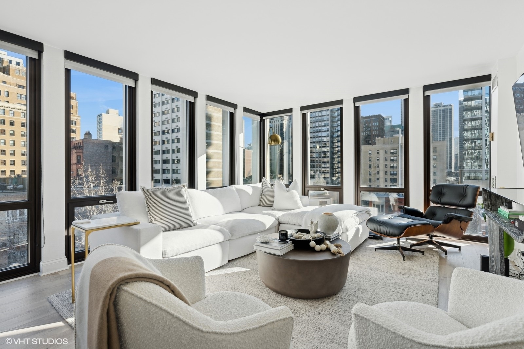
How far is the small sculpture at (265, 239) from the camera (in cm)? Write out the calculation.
Opposite edges: (256, 238), (272, 238)
Actual span ≈ 14.8 cm
Span in pixels = 272 - 256 = 16 px
Focal length ≈ 230 px
Distance = focal length * actual span / span in pixels = 230 * 14.8 / 16 = 212.8 cm
